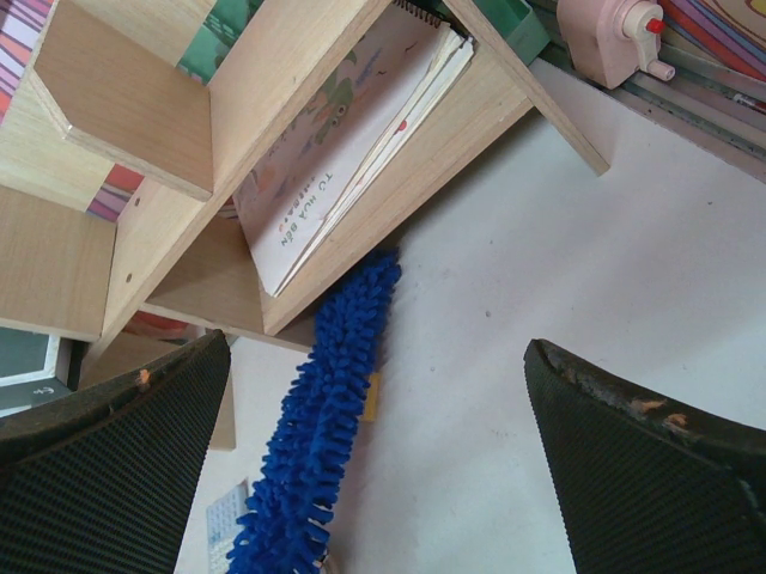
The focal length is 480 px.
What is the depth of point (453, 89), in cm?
37.1
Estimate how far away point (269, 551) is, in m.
0.382
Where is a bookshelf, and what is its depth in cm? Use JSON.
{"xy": [206, 134], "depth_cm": 35.1}
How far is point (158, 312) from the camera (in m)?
0.403
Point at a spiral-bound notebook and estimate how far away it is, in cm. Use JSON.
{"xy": [408, 60], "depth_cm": 38.2}
